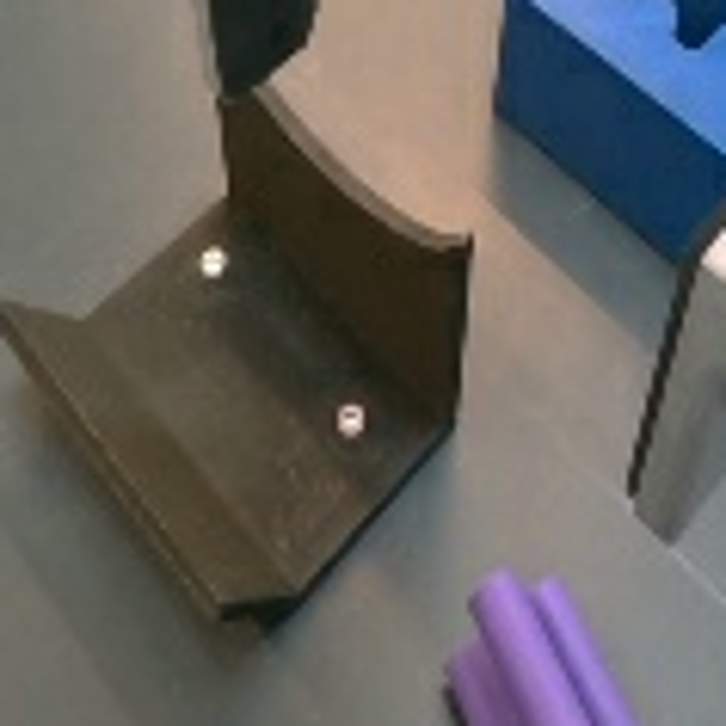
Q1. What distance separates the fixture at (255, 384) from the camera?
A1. 13.6 inches

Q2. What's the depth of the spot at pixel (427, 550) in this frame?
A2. 12.6 inches

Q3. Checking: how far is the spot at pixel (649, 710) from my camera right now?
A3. 11.6 inches

